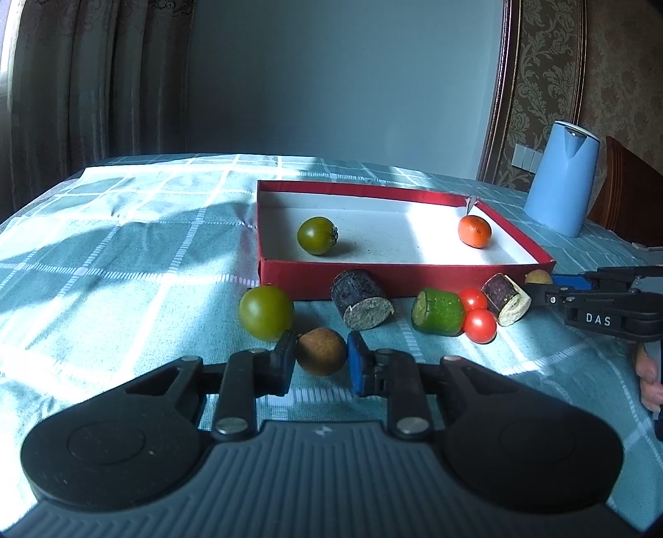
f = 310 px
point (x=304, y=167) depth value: 56.8 centimetres.
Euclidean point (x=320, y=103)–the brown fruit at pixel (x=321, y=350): 113.5 centimetres.
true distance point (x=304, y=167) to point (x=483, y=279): 41.5 centimetres.
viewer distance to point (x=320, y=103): 107.0 centimetres.
